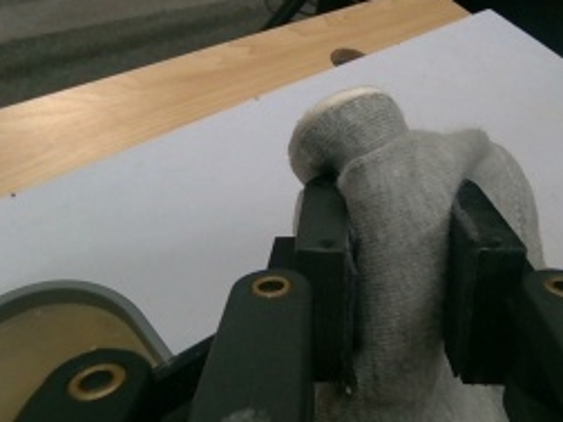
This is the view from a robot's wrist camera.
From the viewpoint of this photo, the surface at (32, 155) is 38.5 cm away.
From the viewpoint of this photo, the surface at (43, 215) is 33.0 cm away.
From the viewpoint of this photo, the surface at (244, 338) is 6.4 cm away.
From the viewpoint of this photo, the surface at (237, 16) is 175.4 cm away.
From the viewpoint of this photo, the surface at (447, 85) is 49.4 cm away.
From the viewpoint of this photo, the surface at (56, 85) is 141.4 cm away.
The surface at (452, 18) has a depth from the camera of 62.9 cm.
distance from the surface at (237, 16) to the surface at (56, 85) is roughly 67.3 cm
